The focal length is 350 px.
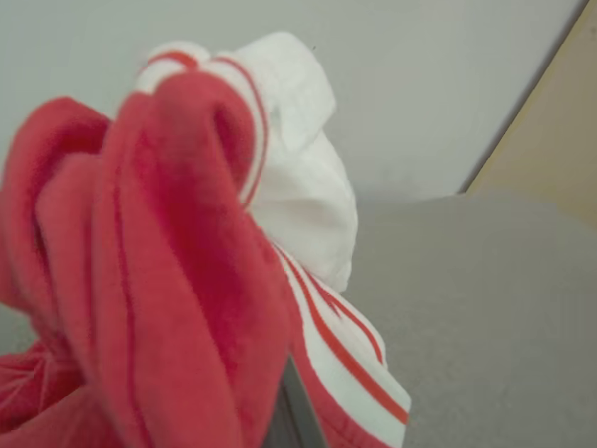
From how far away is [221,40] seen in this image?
42.0cm

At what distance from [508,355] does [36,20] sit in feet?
1.598

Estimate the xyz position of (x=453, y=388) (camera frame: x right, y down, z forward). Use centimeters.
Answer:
(9.4, 10.1, 21.9)

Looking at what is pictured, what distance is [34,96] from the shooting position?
0.327 meters

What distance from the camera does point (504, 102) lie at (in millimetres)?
911

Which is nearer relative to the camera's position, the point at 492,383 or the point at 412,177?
the point at 492,383

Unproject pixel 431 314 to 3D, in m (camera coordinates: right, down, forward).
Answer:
(0.099, 0.069, 0.276)

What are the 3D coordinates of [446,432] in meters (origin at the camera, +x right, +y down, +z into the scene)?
(0.081, 0.113, 0.192)

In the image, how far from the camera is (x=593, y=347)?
30.7cm

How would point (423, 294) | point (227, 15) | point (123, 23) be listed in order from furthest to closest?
1. point (227, 15)
2. point (123, 23)
3. point (423, 294)

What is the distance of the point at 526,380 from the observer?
248mm

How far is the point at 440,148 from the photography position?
0.861 metres

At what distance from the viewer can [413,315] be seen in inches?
10.59

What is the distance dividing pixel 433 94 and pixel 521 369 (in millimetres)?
592

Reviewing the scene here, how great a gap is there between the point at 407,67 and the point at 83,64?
0.507 meters

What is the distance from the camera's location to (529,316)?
12.54 inches

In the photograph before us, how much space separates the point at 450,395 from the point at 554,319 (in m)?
0.173

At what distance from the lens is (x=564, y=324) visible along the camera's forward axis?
1.060 ft

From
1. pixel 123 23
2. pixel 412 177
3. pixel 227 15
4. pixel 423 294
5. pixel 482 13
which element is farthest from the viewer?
pixel 412 177

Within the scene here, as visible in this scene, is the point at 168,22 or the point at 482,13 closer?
the point at 168,22

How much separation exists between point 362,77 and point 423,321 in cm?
44.3

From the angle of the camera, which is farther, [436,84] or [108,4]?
[436,84]

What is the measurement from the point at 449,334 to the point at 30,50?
444mm
